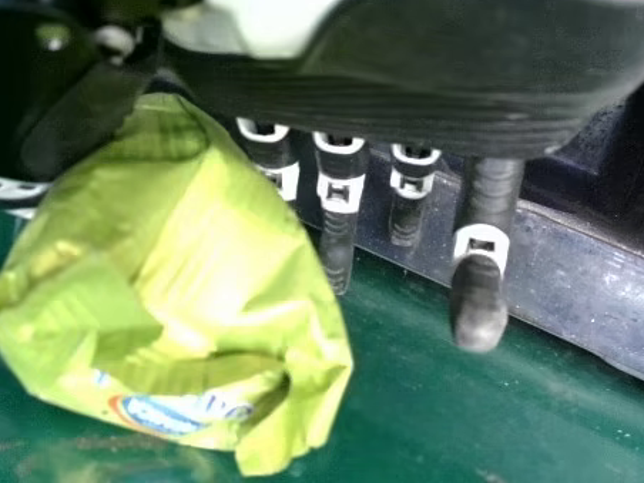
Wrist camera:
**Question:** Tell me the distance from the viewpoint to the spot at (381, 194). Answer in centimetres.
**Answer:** 21.7 cm

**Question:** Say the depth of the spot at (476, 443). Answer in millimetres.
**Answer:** 125 mm

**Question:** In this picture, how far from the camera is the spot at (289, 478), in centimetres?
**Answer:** 9.7 cm

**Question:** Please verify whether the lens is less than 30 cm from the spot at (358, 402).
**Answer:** yes

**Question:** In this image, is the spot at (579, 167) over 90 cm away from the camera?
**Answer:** no

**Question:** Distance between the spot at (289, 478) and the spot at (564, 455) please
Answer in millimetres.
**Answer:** 81 mm

